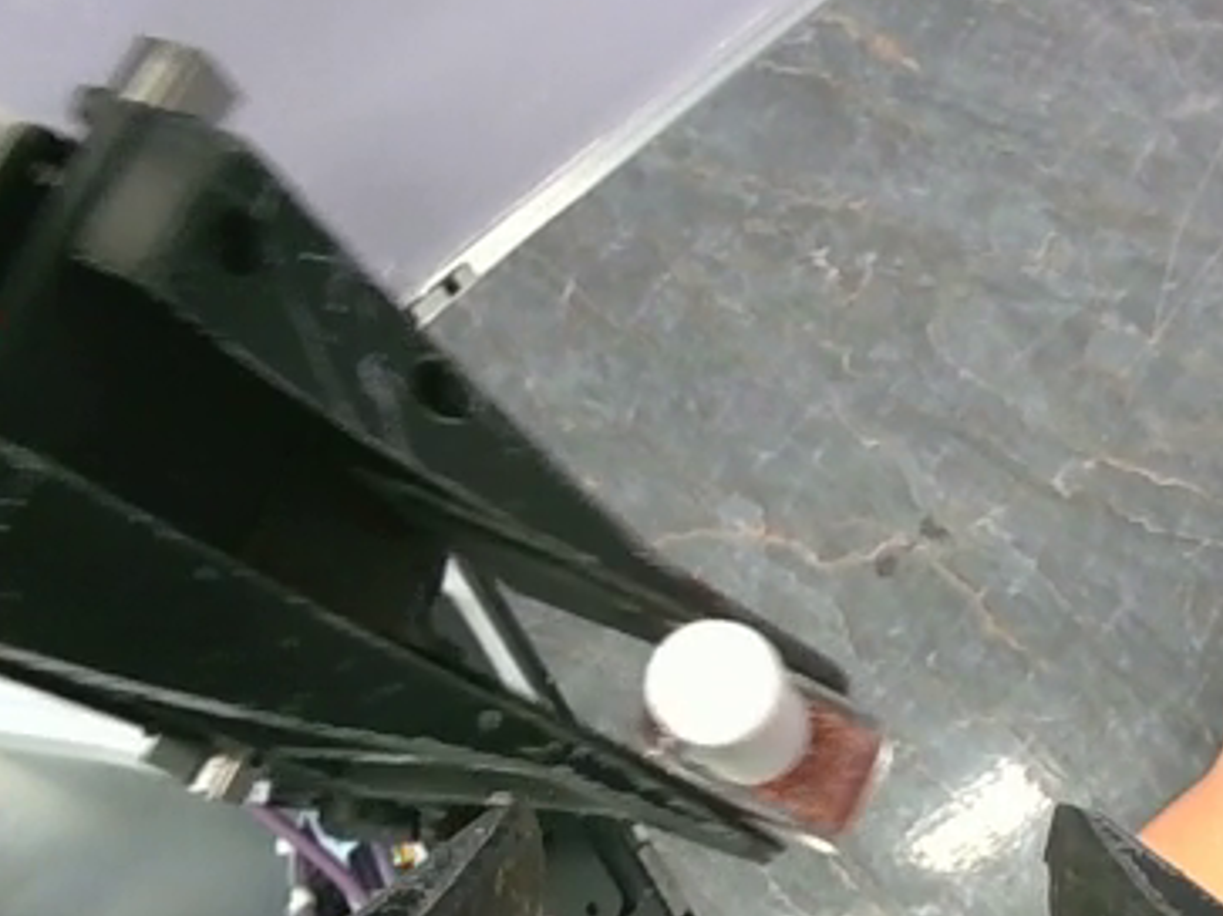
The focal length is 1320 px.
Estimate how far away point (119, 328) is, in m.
0.157
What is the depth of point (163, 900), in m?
0.650
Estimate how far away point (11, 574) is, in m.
0.142
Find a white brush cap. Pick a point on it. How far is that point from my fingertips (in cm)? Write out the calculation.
Where the fingertips would meet: at (795, 834), depth ≈ 14.9 cm
White brush cap: at (719, 695), depth ≈ 15.8 cm
Forward = object depth − fingertip depth = 15.8 − 14.9 = 0.9 cm
Right of the fingertips ≈ -0.9 cm
Down from the fingertips ≈ -1.5 cm
Distance = √(forward² + right² + down²) = √(0.9² + (-0.9)² + (-1.5)²) = 2.0 cm
